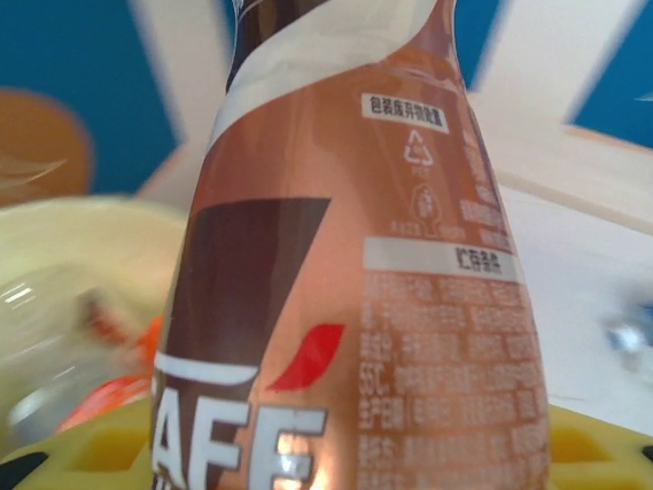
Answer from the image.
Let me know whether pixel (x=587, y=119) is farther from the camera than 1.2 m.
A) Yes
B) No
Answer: B
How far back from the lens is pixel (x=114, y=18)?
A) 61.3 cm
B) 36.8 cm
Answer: B
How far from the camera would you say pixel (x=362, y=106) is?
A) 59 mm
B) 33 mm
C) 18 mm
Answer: A
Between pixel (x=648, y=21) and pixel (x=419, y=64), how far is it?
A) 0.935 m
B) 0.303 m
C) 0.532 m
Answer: C
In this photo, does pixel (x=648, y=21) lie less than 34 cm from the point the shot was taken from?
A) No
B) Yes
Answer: A
